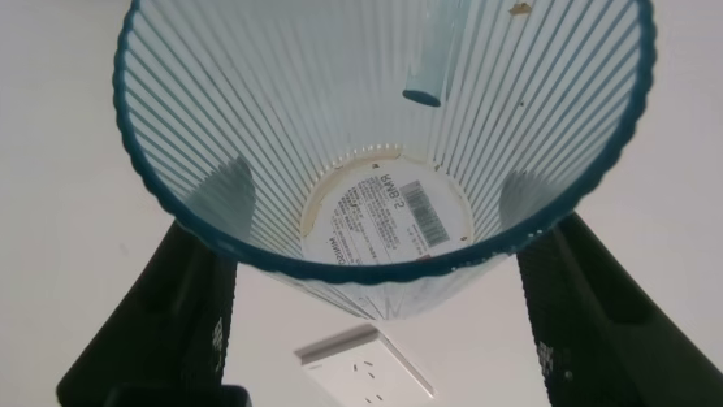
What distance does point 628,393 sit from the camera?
0.07 m

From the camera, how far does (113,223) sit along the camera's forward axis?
33.5cm

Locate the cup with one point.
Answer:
(382, 135)

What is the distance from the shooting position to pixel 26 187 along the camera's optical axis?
0.33m

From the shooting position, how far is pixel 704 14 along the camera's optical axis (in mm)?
233

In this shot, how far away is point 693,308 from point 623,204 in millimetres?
108

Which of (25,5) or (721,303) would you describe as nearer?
(25,5)

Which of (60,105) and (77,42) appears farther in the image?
(60,105)

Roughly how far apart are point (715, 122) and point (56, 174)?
17.86 inches

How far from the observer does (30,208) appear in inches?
13.35

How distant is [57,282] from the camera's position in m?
0.38

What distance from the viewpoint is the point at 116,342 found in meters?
0.07

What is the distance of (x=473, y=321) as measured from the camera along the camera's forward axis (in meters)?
0.34

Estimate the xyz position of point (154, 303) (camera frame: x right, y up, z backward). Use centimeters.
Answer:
(-3.9, -1.9, -7.8)

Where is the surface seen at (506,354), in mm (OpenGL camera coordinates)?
(119, -124, -351)

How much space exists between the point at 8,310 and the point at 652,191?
0.57m

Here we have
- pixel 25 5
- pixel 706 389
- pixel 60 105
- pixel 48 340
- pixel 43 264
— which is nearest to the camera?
pixel 706 389

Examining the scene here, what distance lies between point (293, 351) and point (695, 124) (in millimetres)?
345
